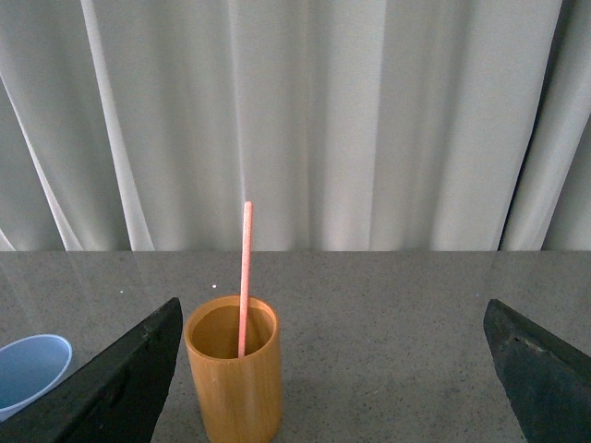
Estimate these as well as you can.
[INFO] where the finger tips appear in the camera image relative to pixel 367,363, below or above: above
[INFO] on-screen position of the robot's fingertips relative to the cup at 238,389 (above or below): above
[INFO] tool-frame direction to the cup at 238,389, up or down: down
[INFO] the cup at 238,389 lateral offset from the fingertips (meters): left by 0.06
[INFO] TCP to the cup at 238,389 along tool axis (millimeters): 116
